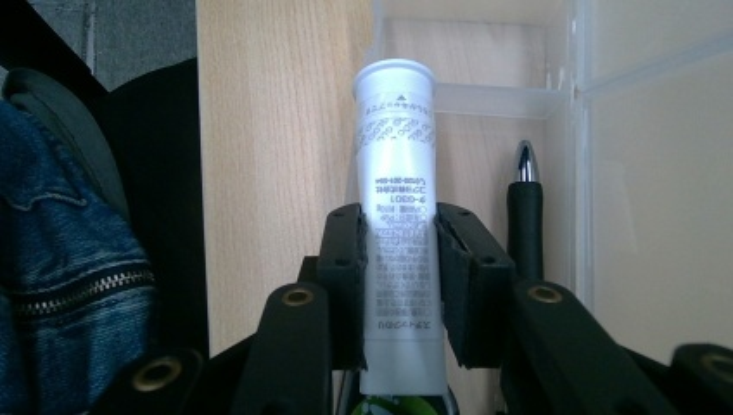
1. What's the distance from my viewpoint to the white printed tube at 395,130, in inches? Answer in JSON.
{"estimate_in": 3.3}
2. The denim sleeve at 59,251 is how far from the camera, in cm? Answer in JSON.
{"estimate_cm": 17.3}
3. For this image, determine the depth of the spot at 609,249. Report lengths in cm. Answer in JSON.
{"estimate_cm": 13.0}
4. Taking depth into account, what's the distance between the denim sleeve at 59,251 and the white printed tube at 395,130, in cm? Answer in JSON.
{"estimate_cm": 17.7}
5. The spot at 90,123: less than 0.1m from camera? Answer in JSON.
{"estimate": false}
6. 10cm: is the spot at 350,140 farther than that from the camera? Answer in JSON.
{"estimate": true}
